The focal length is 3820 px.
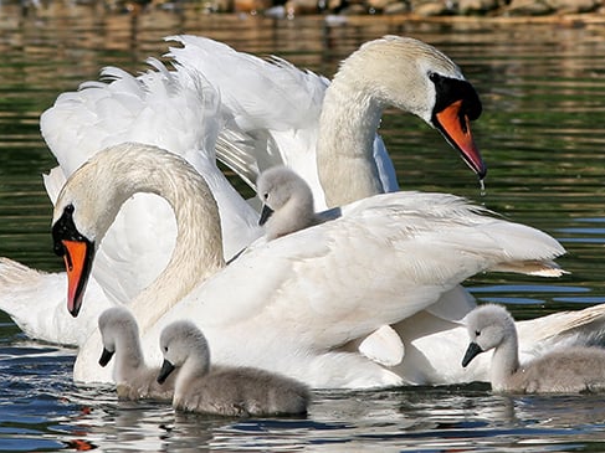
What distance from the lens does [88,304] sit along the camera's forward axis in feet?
62.7

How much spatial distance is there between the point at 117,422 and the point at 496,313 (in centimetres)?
147

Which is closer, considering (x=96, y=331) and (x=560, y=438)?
(x=560, y=438)

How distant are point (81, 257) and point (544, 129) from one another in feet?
53.7

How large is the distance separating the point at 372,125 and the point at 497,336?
4.54 meters

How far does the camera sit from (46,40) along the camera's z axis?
50.9m

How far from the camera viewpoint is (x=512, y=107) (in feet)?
116

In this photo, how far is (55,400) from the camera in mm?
14852

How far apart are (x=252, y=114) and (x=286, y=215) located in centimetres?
360

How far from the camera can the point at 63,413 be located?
46.9 ft

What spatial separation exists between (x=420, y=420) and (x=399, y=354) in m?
0.85

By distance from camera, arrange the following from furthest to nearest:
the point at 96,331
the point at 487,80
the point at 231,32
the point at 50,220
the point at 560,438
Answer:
the point at 231,32, the point at 487,80, the point at 50,220, the point at 96,331, the point at 560,438

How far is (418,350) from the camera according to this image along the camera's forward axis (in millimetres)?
14937

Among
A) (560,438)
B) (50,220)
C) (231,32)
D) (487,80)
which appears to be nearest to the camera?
(560,438)

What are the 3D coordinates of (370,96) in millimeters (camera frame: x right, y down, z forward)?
(330, -630, 18422)

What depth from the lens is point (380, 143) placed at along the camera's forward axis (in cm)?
2030

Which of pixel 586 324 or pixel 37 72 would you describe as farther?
pixel 37 72

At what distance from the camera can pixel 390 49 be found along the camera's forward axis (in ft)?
59.7

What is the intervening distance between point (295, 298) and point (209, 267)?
4.70ft

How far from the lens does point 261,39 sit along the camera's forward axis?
4853cm

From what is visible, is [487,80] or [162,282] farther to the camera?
[487,80]

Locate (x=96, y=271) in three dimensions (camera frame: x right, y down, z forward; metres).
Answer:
(-1.00, 0.22, 18.42)

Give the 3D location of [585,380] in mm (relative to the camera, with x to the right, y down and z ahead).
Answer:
(1072, 583, 14445)
